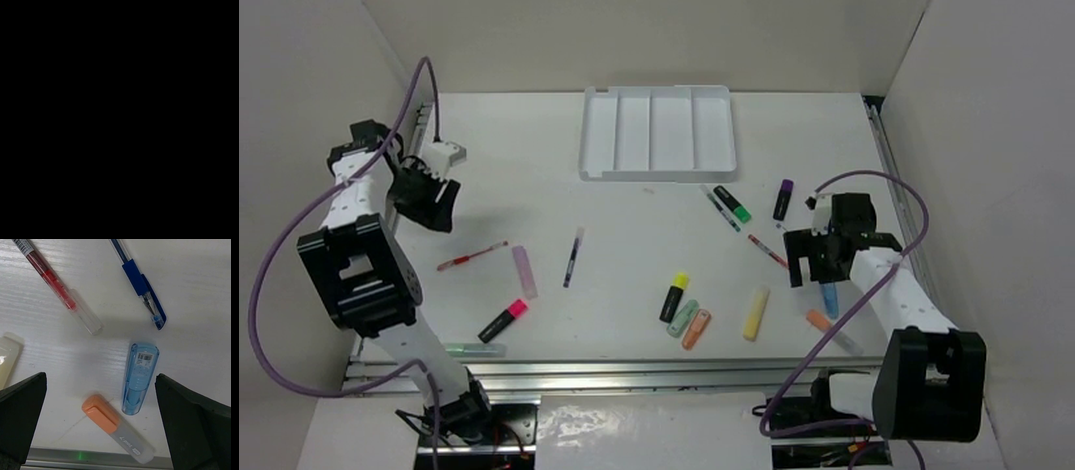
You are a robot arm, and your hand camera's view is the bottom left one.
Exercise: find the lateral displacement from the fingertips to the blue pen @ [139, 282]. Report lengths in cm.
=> right 3.2
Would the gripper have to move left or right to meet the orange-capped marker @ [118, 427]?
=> right
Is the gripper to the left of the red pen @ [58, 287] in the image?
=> no
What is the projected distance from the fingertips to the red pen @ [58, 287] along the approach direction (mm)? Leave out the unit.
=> 63
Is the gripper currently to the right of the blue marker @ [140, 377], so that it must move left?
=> no
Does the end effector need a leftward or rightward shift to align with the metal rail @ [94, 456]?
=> left
